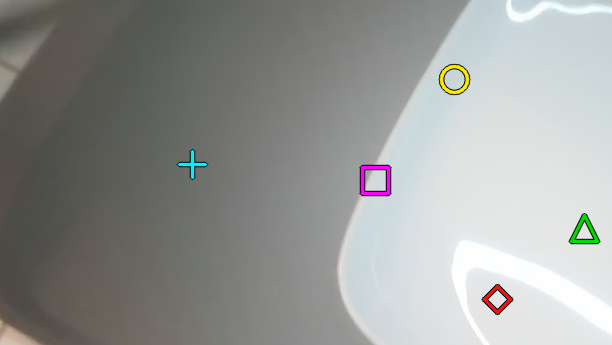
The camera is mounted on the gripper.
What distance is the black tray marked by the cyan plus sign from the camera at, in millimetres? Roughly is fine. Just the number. 416
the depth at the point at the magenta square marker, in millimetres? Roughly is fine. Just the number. 394
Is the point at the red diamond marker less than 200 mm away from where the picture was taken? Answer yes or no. No.
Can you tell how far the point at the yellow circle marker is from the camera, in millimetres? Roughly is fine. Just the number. 414
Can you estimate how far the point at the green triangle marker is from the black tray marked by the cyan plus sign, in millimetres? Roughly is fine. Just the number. 188
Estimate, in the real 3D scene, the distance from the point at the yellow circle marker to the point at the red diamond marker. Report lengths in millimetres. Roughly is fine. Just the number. 109
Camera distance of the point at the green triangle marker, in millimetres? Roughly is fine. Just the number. 395
